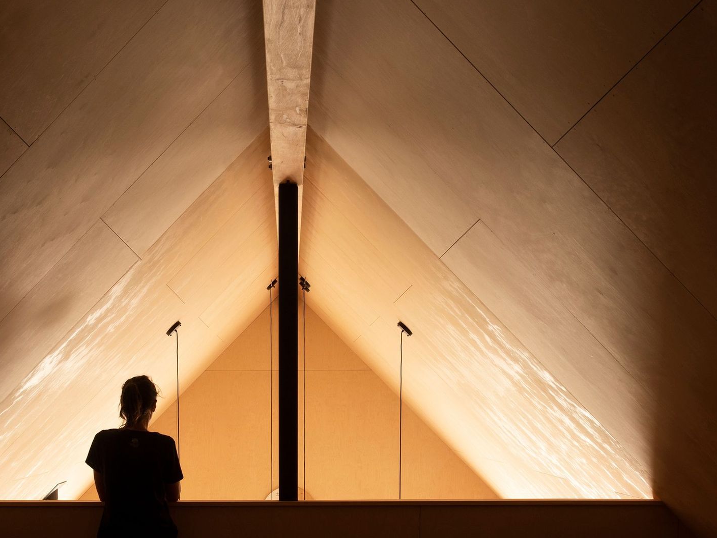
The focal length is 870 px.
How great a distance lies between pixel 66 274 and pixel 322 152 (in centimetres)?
155

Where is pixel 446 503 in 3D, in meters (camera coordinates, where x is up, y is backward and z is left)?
(-0.99, -3.66, -0.37)

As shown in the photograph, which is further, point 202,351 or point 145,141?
point 202,351

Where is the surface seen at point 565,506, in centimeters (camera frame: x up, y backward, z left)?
(-101, -370, -87)

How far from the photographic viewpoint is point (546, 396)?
436cm

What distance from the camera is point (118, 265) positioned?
394cm

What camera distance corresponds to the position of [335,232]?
5.75 meters

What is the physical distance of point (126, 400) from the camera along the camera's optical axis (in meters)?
3.54

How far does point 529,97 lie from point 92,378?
12.3 ft

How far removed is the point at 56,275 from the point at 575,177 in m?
1.95

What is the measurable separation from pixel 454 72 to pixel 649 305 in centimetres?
87

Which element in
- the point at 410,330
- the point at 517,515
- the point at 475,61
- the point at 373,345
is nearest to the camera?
the point at 475,61

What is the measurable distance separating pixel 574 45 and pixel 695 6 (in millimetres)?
398

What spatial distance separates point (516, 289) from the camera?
11.5ft

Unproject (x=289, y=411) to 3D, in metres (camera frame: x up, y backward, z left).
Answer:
(-0.72, -4.37, 0.35)

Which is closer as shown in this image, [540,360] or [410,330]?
[540,360]

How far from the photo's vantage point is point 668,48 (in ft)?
5.94

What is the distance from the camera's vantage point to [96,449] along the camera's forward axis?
3.43 m

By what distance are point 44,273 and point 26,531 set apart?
117 cm

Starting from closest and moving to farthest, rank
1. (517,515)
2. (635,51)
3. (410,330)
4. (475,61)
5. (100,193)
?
(635,51), (475,61), (100,193), (517,515), (410,330)

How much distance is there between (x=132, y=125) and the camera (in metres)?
2.86

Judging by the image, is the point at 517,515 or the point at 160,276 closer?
the point at 517,515

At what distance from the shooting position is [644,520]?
12.3ft
